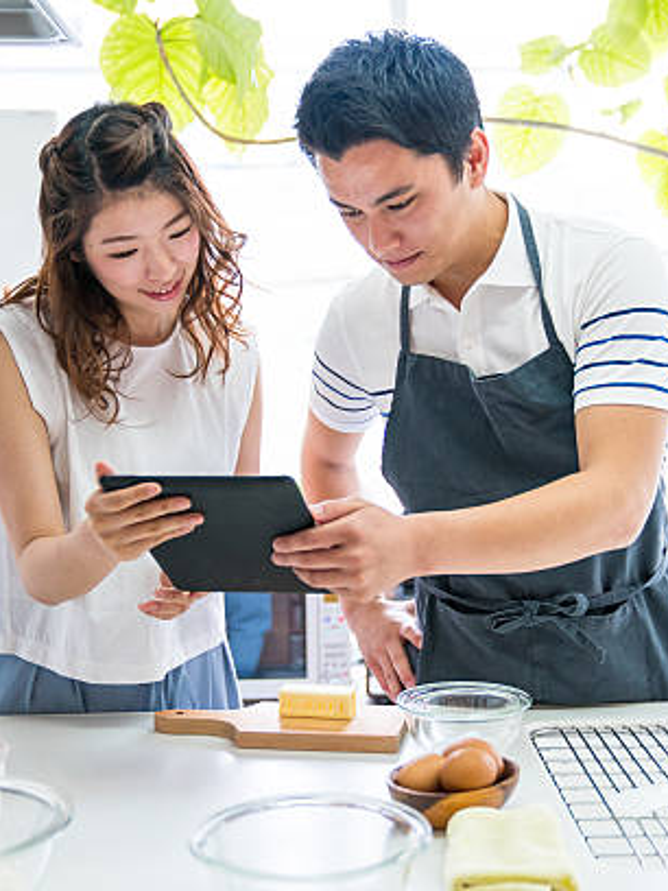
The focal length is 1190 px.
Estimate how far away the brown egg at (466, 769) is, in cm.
98.0
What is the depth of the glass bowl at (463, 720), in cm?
109.0
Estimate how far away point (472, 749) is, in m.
1.011
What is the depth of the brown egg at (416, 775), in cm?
98.9
